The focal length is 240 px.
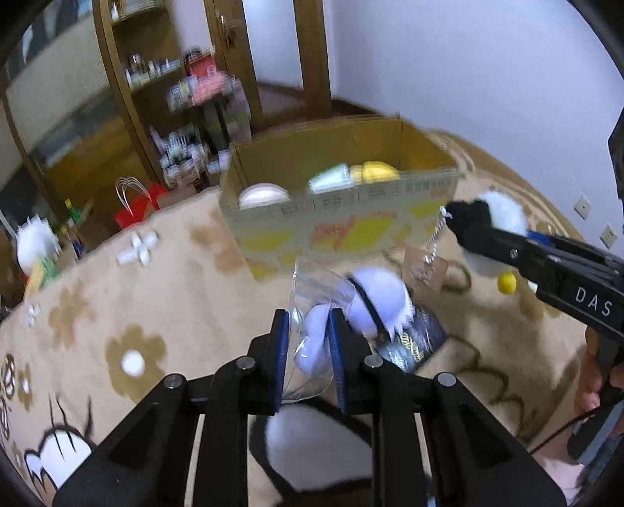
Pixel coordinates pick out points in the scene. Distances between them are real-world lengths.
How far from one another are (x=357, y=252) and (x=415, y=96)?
1.437 meters

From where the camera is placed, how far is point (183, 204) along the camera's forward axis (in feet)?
1.333

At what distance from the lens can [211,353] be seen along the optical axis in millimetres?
232

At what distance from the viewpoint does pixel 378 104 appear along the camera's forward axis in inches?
58.07

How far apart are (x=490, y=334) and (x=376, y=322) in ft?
0.477

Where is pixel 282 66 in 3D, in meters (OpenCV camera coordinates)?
(-0.217, -1.548, 1.521)

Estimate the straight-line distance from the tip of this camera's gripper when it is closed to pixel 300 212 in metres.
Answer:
0.123

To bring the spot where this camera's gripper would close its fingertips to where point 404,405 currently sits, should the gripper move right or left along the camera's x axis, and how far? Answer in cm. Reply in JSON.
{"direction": "right", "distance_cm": 2.8}

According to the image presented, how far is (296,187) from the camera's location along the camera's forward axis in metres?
0.364

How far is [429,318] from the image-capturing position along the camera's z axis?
0.208 meters

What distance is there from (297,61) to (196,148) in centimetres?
122.2

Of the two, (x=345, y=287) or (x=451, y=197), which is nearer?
(x=345, y=287)

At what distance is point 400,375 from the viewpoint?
69mm

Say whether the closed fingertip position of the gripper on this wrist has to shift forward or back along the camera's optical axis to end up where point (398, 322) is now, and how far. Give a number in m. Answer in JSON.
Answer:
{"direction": "forward", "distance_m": 0.077}

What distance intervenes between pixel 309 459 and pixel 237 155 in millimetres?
363

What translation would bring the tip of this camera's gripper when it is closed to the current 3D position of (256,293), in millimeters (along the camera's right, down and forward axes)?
(-61, 10, 145)

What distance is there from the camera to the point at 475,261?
0.487 ft

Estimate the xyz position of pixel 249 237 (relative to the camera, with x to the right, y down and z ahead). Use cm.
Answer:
(-6.1, -1.8, 24.1)

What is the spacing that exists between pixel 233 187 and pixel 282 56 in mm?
1938

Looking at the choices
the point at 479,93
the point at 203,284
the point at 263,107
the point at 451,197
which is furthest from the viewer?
the point at 263,107

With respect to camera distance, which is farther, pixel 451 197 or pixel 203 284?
pixel 203 284

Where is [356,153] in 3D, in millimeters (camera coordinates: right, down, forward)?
(71, -152, 335)

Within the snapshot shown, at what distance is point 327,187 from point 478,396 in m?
0.291

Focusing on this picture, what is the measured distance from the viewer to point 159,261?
32.7 centimetres

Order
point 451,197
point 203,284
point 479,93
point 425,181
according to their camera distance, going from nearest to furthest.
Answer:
point 425,181 → point 451,197 → point 203,284 → point 479,93

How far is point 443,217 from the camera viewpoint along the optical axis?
0.521 ft

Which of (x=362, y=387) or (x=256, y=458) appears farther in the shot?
(x=256, y=458)
